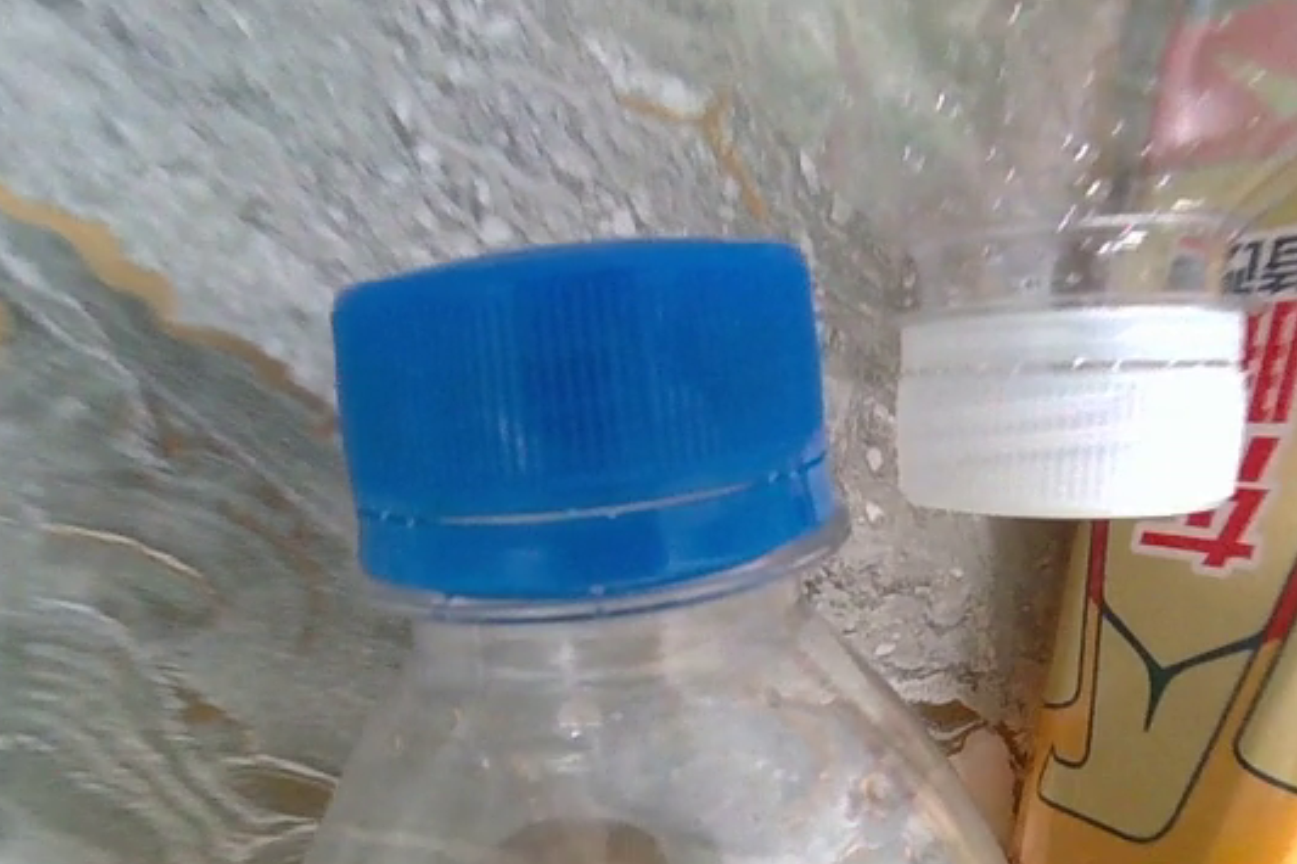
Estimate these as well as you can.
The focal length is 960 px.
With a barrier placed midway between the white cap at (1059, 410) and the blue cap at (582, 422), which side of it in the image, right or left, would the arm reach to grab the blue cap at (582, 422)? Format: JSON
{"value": "left"}
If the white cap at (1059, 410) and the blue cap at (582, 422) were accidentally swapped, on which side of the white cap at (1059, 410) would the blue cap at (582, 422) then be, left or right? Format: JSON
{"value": "right"}
